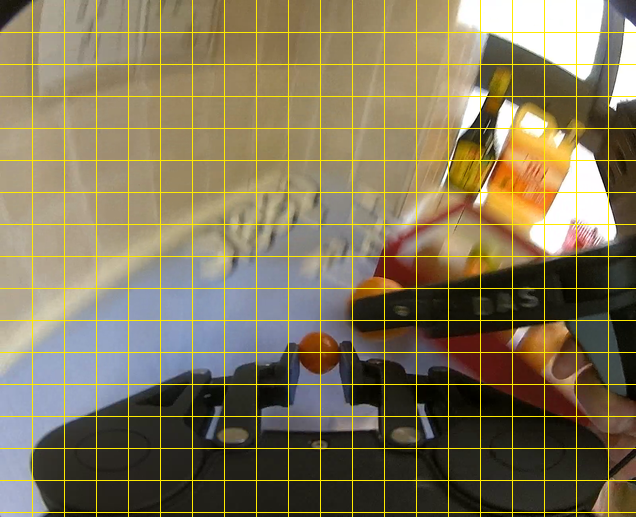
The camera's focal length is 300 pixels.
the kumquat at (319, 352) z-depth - 13 cm
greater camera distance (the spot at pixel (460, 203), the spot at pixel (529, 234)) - the spot at pixel (529, 234)
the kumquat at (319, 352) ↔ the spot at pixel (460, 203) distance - 35 cm
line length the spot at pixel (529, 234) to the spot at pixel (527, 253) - 18 cm
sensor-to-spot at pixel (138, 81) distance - 18 cm
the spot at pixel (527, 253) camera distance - 35 cm
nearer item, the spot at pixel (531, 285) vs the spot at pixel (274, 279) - the spot at pixel (531, 285)
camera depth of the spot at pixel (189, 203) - 31 cm
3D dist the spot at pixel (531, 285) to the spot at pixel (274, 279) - 25 cm
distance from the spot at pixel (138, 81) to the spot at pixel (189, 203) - 16 cm
